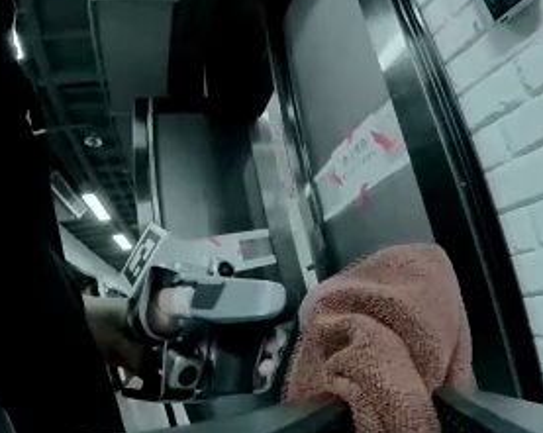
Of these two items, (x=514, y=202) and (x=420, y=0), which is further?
(x=420, y=0)

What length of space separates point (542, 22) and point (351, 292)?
41.8cm

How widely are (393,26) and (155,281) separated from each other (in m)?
0.510

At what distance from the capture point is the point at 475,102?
34.5 centimetres

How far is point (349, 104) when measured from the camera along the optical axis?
980 millimetres

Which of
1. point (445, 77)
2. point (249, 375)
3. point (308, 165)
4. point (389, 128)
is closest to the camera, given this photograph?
point (249, 375)

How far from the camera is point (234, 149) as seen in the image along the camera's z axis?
91.35 inches

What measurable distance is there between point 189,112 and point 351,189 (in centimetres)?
170.2

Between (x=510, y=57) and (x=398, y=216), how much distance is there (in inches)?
22.06

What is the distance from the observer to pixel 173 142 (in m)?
2.218

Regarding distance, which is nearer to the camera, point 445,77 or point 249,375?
point 249,375

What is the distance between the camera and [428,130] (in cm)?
39.2

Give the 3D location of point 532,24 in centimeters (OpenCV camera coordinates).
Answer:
(29.2, -26.5, 24.3)

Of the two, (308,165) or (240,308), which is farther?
(308,165)

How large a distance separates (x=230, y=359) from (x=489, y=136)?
41.7 centimetres

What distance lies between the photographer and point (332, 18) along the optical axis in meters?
1.041

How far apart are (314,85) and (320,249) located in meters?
0.694

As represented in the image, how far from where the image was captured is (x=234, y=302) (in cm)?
21.8

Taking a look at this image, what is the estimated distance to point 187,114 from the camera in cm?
231.1

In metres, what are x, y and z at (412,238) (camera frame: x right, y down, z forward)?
(0.374, 0.056, 0.740)

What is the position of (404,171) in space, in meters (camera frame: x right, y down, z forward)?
(0.345, -0.129, 0.741)

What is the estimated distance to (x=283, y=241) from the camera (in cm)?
217.1

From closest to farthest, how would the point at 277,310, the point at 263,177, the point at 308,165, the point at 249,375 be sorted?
1. the point at 277,310
2. the point at 249,375
3. the point at 308,165
4. the point at 263,177
